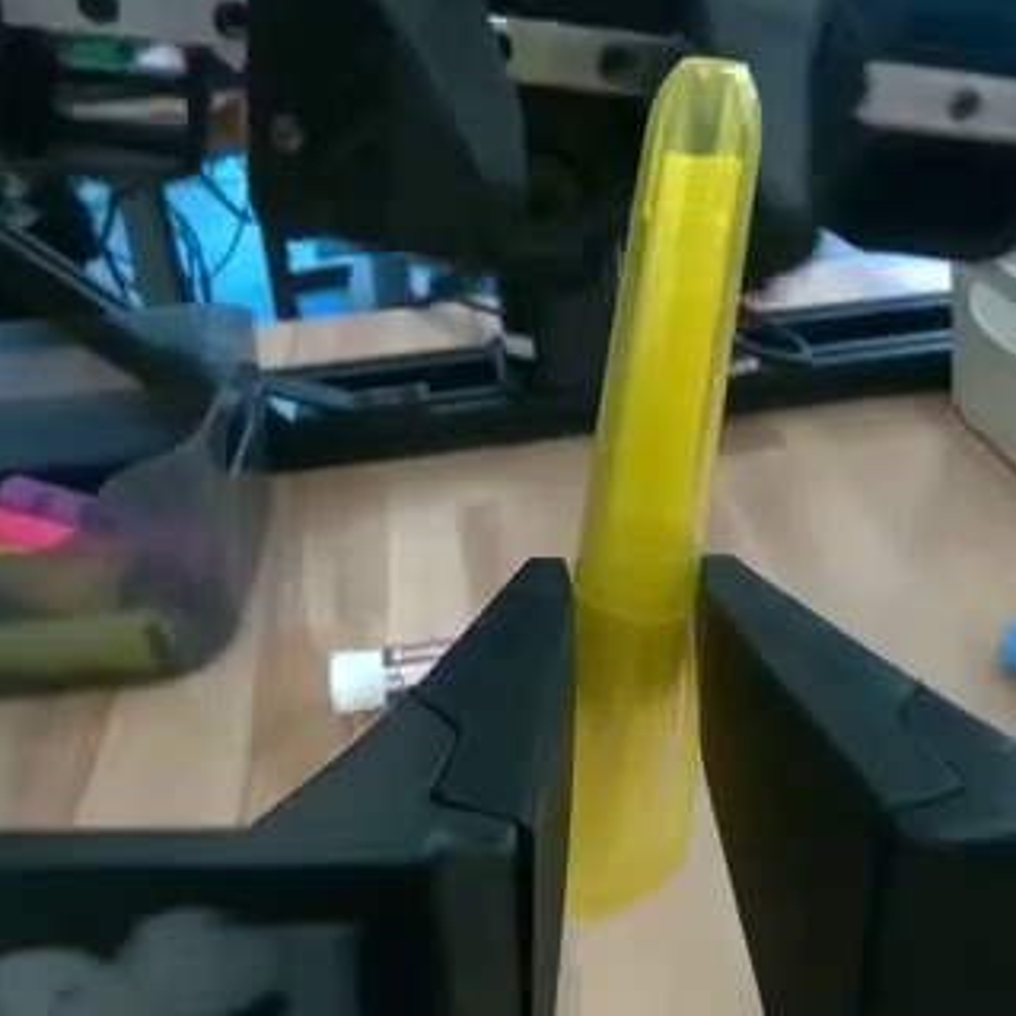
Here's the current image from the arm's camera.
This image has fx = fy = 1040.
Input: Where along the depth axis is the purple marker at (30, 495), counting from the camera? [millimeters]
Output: 412 millimeters
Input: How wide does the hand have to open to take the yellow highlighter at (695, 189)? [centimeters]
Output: 1.2 centimeters
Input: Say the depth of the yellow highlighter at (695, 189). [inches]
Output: 3.7 inches
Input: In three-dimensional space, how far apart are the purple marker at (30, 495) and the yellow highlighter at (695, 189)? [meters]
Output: 0.390 meters
